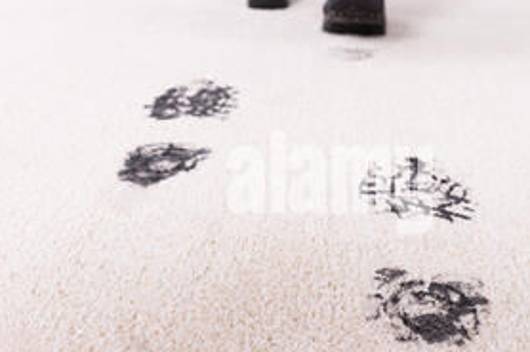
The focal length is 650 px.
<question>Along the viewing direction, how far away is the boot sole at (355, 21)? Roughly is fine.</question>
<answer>99cm</answer>
